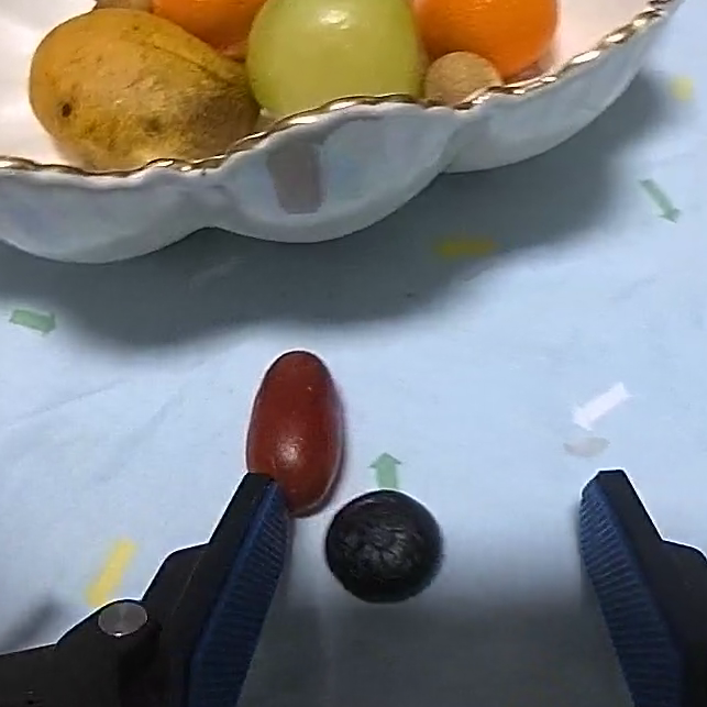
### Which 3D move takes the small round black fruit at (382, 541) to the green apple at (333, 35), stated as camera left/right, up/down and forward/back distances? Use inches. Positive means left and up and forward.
[0.6, 4.2, 1.3]

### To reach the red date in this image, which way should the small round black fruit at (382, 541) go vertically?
up

